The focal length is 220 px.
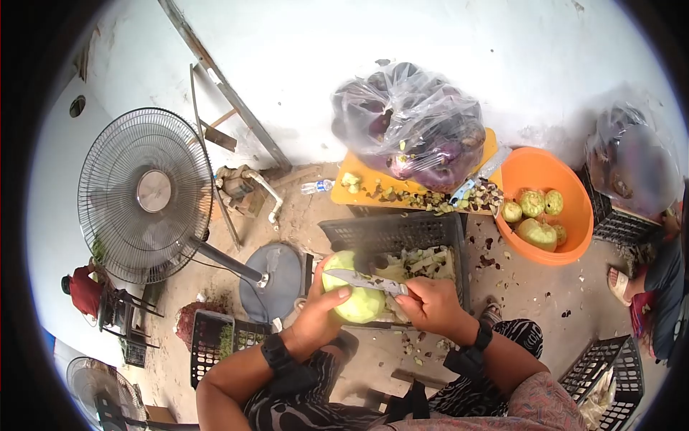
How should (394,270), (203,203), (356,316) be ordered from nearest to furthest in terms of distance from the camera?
(356,316), (203,203), (394,270)

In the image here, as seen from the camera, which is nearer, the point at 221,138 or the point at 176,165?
the point at 176,165

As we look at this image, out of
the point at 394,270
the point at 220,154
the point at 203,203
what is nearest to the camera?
the point at 203,203

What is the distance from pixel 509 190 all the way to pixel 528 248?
0.43 meters

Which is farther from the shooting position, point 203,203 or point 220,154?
point 220,154

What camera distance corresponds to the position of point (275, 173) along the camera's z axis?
1.44 meters

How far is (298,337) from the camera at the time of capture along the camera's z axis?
0.26 meters

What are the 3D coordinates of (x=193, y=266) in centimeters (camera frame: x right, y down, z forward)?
(-125.1, 27.9, 125.0)

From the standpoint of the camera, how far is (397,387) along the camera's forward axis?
671mm

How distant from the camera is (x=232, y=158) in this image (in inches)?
56.82

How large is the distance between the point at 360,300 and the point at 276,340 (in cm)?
13.2

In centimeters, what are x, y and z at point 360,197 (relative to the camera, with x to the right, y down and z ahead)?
(-1.3, -10.6, 74.9)

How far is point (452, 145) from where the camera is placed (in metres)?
0.51

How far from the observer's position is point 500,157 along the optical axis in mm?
643

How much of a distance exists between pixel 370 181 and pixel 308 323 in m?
0.59

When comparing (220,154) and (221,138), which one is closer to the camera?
(221,138)

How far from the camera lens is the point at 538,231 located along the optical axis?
0.62 metres

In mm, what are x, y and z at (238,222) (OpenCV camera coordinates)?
(-851, -35, 1321)

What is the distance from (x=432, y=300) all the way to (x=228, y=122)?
4.842 ft

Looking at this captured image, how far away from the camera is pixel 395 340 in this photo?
75.5cm

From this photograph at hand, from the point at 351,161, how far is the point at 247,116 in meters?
0.78

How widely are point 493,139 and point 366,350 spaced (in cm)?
93.3

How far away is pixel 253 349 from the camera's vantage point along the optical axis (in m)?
0.25
